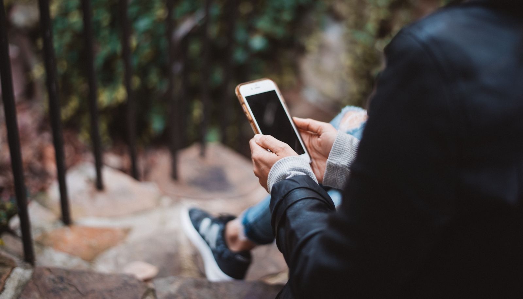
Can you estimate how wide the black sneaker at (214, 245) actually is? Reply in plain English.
My estimate is 10.6 centimeters.
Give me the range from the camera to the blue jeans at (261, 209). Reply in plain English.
I'd estimate 115.5 centimeters.
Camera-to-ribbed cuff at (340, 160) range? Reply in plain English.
Maybe 94.6 centimeters.
